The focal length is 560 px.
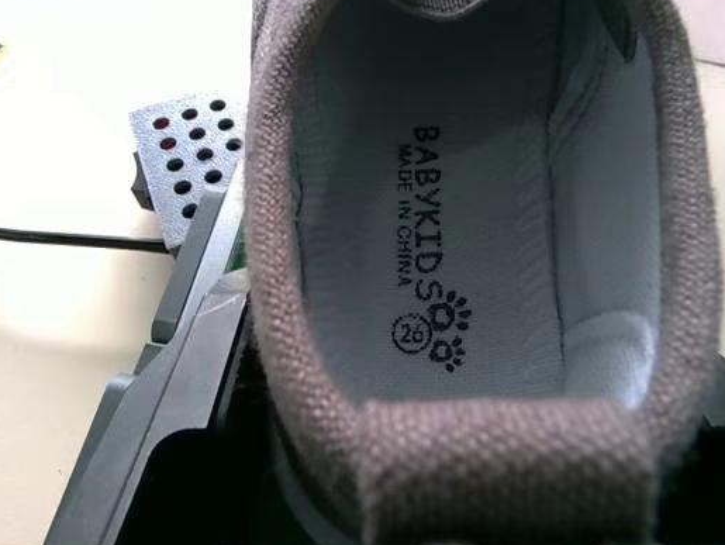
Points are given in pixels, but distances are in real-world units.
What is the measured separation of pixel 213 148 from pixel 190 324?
11.7 cm

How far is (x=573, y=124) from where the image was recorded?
0.282 feet

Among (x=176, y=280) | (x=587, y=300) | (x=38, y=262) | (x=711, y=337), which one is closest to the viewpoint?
(x=711, y=337)

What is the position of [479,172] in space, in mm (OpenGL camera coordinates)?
(21, 18, -100)

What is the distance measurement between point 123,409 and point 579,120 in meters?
0.075

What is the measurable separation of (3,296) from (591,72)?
178mm

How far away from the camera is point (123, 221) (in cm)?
20.0

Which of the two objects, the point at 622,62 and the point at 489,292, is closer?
the point at 622,62

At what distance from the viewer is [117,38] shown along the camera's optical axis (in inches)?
10.26

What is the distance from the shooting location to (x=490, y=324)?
9.3 centimetres

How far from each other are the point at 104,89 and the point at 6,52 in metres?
0.064

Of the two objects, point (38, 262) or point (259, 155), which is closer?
point (259, 155)

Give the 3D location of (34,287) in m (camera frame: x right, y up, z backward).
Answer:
(-0.102, -0.005, -0.175)

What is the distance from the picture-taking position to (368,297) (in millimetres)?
88

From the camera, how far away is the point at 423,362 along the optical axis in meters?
0.089

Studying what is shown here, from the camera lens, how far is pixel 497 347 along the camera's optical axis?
0.091 metres

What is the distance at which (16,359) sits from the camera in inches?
6.28

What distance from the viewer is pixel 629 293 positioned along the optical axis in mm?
64

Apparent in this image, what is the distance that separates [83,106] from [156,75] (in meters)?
0.034

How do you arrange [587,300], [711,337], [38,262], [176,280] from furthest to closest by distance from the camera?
[38,262] → [176,280] → [587,300] → [711,337]

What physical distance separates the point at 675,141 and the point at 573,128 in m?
0.028

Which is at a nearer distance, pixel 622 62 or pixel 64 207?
pixel 622 62

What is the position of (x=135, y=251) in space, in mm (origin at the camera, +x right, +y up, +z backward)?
(-73, 7, -181)
